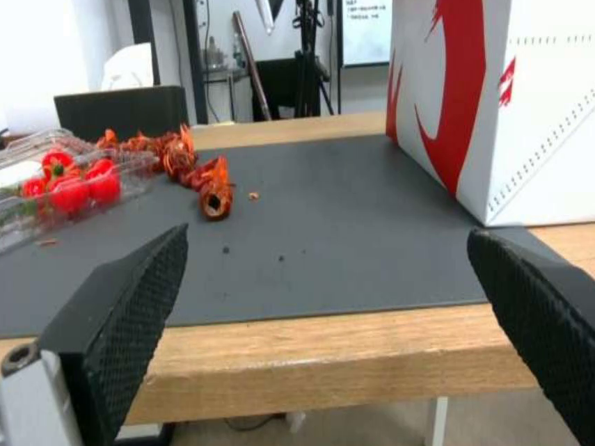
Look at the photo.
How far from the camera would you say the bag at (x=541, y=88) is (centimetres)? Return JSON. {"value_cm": 21}
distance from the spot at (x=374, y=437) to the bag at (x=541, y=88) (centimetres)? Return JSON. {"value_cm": 105}
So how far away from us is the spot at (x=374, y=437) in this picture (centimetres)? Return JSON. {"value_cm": 108}
